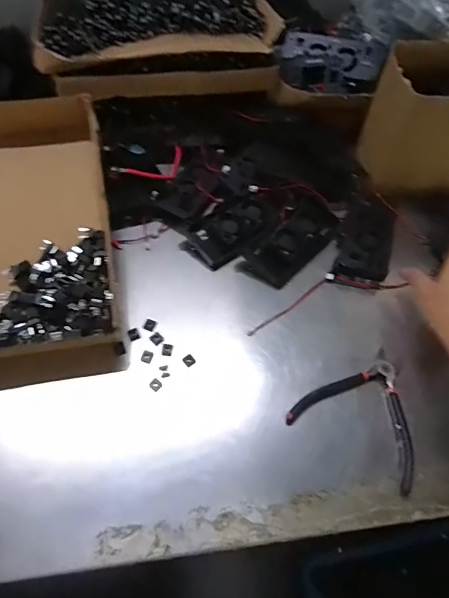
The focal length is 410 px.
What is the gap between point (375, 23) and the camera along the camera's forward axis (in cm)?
65.9

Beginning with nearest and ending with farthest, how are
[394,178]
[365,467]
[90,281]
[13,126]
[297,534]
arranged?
[297,534] < [365,467] < [90,281] < [13,126] < [394,178]

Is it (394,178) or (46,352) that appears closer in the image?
(46,352)

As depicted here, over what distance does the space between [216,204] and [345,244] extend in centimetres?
18.1

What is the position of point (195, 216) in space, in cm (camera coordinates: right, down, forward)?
(-4.2, -11.1, 57.2)

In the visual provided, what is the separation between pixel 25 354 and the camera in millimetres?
426

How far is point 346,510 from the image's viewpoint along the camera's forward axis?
0.392 metres

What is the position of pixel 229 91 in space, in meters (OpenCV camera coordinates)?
(0.005, -0.306, 0.634)

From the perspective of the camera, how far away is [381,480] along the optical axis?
40.9cm

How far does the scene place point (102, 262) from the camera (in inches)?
19.54

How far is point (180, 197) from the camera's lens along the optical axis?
1.941 feet

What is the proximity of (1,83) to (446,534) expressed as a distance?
3.959 feet

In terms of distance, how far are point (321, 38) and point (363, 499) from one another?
0.642 meters

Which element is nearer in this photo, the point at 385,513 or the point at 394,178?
the point at 385,513

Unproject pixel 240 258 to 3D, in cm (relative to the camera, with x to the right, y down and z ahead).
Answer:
(1.9, -5.2, 54.9)

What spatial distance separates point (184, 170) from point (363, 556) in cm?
76.2

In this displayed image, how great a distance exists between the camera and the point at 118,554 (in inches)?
14.19

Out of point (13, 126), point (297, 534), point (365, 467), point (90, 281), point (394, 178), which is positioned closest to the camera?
point (297, 534)

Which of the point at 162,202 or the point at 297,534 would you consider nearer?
the point at 297,534

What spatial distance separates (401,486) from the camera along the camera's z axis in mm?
403

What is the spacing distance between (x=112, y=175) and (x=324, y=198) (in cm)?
29.9

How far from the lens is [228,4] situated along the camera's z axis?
1.880 feet

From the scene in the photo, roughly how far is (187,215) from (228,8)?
0.279 metres
